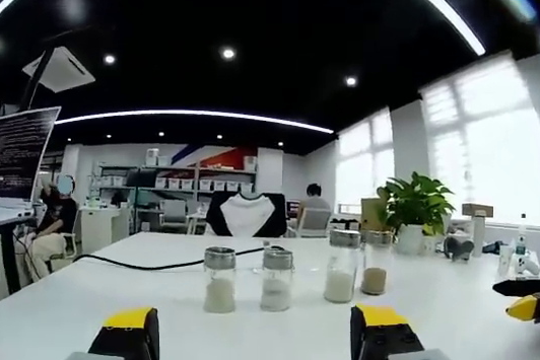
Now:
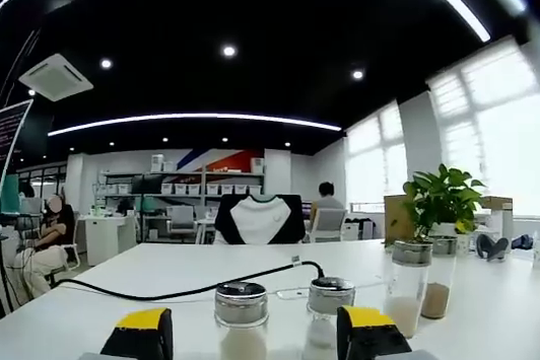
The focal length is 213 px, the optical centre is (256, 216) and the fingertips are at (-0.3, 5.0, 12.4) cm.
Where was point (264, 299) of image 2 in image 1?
[235, 266]
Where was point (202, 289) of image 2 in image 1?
[195, 262]
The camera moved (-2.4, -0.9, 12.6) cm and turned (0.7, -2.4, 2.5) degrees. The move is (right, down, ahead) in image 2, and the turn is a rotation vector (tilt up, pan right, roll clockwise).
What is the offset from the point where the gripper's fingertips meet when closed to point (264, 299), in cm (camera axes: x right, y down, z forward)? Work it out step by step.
Match in image 1: (235, 266)
Lens distortion: too large to triangulate
Depth by eye ≈ 16.1 cm
Right of the camera ≈ 0.6 cm
Down from the camera ≈ 6.7 cm
Offset = (right, down, depth) - fingertips = (0.6, 6.7, 16.1) - (-0.3, 5.0, 12.4) = (0.9, 1.7, 3.7) cm
Is that point where the fingertips would close? no
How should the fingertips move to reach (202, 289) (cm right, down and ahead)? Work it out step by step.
Match in image 1: (195, 262)
Lens distortion: too large to triangulate
Depth by eye ≈ 32.9 cm
Right of the camera ≈ -8.9 cm
Down from the camera ≈ 12.1 cm
Offset = (right, down, depth) - fingertips = (-8.9, 12.1, 32.9) - (-0.3, 5.0, 12.4) = (-8.6, 7.1, 20.5) cm
Is that point where the fingertips would close? no
